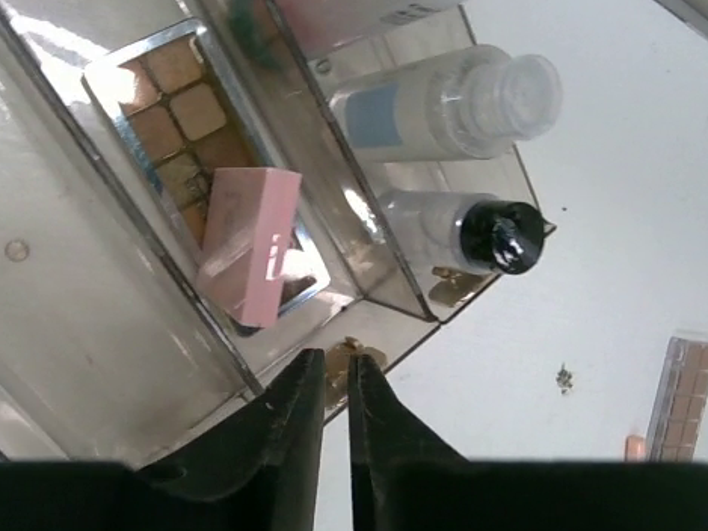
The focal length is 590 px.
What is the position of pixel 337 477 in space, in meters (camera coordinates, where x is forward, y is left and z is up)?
(0.317, 0.009, -0.116)

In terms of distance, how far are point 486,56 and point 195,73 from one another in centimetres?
11.8

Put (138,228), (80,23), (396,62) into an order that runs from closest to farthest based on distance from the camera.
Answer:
(138,228) < (80,23) < (396,62)

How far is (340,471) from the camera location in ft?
1.04

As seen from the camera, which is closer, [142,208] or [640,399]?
[142,208]

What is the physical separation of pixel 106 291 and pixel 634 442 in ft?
1.29

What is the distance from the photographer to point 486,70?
0.660 feet

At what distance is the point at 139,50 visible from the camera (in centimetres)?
23.9

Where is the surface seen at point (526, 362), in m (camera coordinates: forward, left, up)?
(0.375, -0.110, -0.063)

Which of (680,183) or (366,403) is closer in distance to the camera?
(366,403)

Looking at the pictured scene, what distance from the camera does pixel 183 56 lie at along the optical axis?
9.62 inches

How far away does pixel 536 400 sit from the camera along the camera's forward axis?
0.39 m

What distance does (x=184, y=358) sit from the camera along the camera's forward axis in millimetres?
265

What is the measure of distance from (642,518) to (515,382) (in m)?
0.36

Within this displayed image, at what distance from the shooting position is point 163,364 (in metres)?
0.26

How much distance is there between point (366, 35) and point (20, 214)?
0.15m

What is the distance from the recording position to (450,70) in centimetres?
20.9
